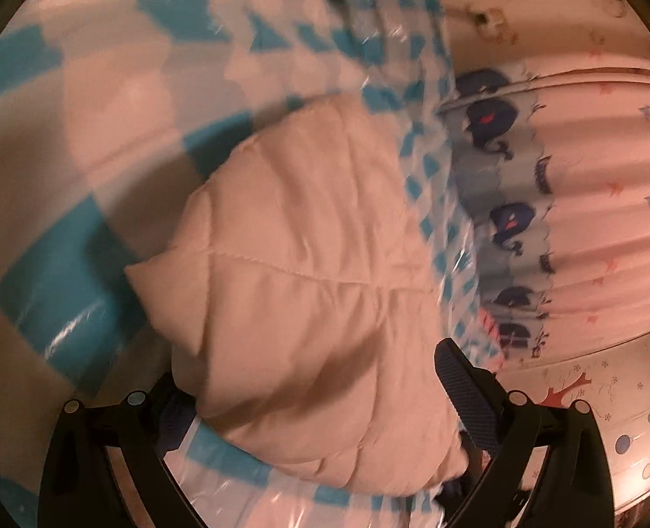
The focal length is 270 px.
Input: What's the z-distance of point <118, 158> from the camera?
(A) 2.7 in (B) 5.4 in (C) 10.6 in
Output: A
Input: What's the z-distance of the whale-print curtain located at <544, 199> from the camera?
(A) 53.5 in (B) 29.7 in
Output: B
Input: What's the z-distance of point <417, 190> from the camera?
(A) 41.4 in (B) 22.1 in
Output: B
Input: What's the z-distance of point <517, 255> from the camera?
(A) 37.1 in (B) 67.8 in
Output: A
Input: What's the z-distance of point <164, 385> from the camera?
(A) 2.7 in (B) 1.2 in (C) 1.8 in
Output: A
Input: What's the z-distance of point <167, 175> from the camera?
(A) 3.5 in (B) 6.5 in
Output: A
